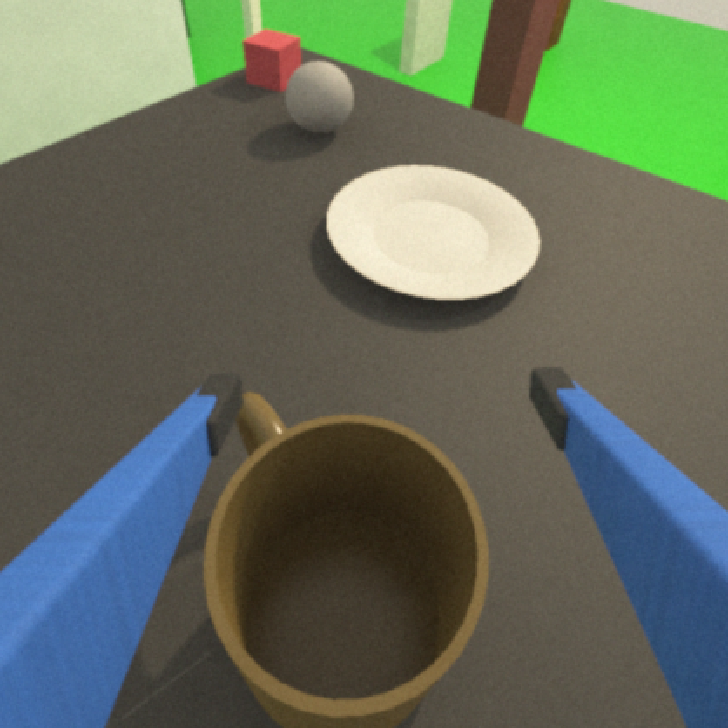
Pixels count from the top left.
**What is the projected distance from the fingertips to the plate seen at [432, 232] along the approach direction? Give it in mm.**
Approx. 255mm

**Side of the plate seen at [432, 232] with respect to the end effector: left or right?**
Right

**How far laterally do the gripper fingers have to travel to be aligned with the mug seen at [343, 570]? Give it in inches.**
Left 0.6in

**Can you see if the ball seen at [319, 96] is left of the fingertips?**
Yes

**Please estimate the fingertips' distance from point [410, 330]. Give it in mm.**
Approx. 190mm

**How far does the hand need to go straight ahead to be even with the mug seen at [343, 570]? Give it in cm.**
Approx. 6.1cm

